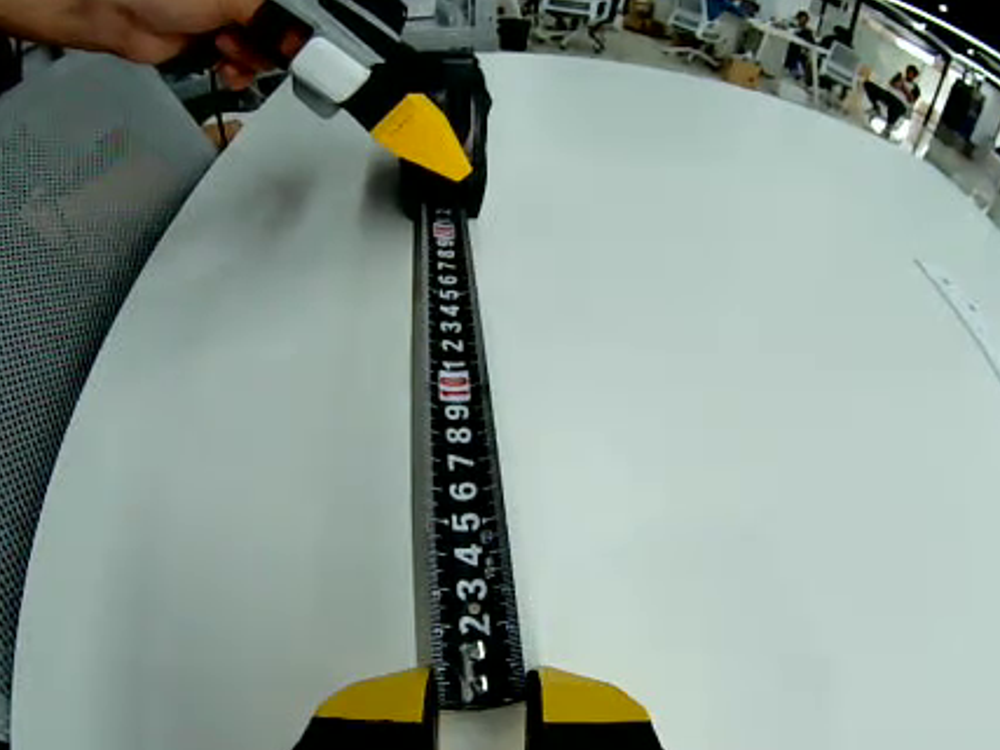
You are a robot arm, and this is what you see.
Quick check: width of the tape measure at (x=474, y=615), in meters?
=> ~0.022 m
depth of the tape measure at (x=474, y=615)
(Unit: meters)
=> ~0.117 m
